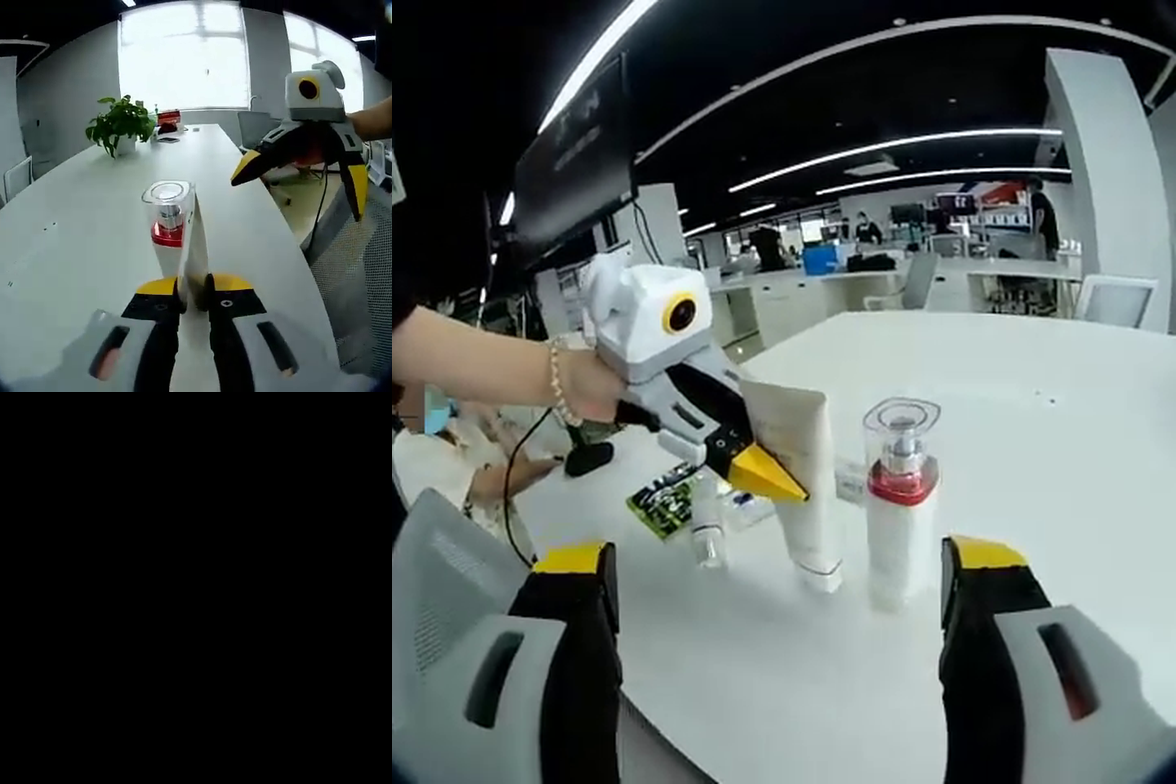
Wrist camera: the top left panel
Q: What distance is the pump bottle at pixel x=167, y=229 from the camera at?
Options: 6 cm | 15 cm | 10 cm
A: 15 cm
Q: Pick the farther one: the surface at x=181, y=165 or the surface at x=279, y=102.
Options: the surface at x=279, y=102 | the surface at x=181, y=165
A: the surface at x=279, y=102
Q: Camera distance of the surface at x=187, y=49?
Options: 171 cm | 286 cm
A: 171 cm
Q: So which is further, the surface at x=167, y=223 or the surface at x=89, y=274?
Options: the surface at x=89, y=274 | the surface at x=167, y=223
A: the surface at x=89, y=274
Q: What is the distance between the camera and the surface at x=250, y=279?
Options: 41 cm | 13 cm | 23 cm | 8 cm
A: 23 cm
Q: Depth estimate for the surface at x=279, y=224, please.
Options: 70 cm | 34 cm
A: 34 cm
